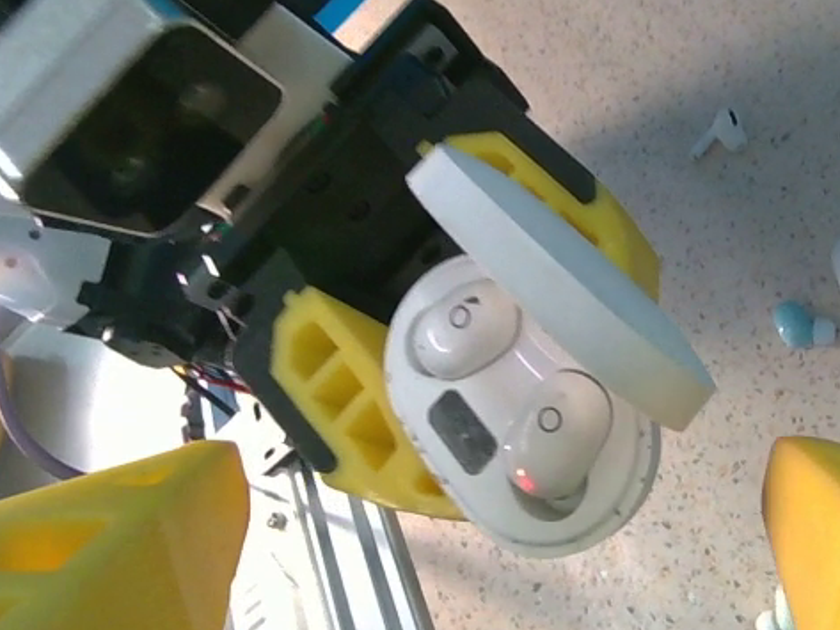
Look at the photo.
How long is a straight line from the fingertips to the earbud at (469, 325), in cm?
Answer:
3.6 centimetres.
